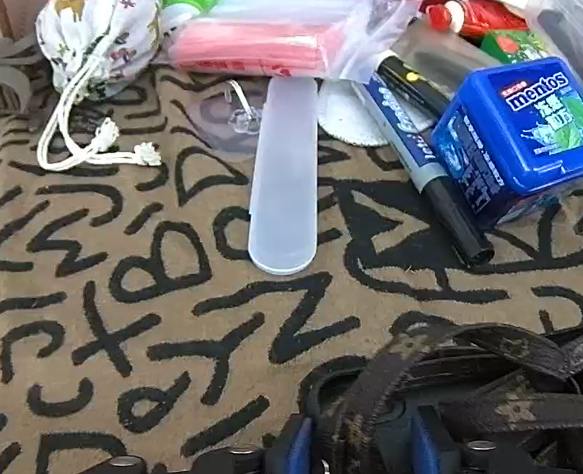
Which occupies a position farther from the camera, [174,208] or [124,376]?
[174,208]

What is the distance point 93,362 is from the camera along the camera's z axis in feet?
0.618

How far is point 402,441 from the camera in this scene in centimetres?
13.0

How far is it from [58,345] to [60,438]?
0.038 m

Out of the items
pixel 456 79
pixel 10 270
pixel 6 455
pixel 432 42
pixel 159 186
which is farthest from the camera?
pixel 432 42

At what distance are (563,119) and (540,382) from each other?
0.362ft

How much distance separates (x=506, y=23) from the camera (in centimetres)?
33.0

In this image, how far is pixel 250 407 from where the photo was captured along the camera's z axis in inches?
6.94

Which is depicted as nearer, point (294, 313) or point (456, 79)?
point (294, 313)

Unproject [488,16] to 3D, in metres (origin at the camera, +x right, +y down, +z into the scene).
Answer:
(0.129, -0.154, 0.330)

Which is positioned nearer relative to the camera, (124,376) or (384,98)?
(124,376)

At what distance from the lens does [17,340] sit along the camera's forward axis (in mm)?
192

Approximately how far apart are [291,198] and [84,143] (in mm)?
119

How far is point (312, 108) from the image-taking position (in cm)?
27.9

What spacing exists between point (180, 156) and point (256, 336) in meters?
0.104

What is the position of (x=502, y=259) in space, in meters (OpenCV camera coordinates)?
(0.091, 0.009, 0.220)

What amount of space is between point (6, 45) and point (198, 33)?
13.5 centimetres

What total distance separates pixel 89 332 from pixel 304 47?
17.1 centimetres

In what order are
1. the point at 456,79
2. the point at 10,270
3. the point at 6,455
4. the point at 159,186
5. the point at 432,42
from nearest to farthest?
the point at 6,455, the point at 10,270, the point at 159,186, the point at 456,79, the point at 432,42

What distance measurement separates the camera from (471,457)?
0.313 feet

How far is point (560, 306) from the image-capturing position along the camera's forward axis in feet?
0.662

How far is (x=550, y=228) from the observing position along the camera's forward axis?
22.9 centimetres

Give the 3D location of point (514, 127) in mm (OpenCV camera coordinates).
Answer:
(84, -44, 191)
